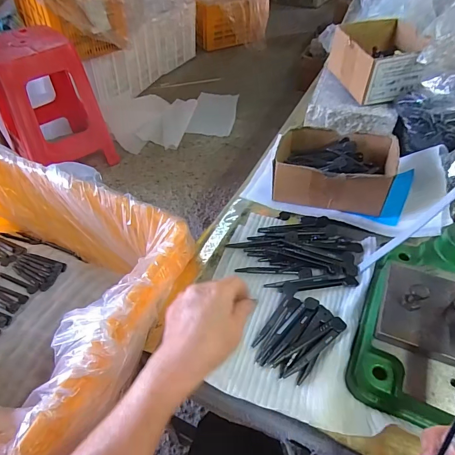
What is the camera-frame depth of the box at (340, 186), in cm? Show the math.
Edge pixels: (272, 163), (394, 177)
Physical size across the line of sight ~ 19.0 cm
Apparent size = sqrt((394 - 272)**2 + (177 - 163)**2) = 123 px
Focal length ~ 340 px
Depth = focal length * physical size / apparent size = 340 * 19.0 / 123 = 52.5 cm
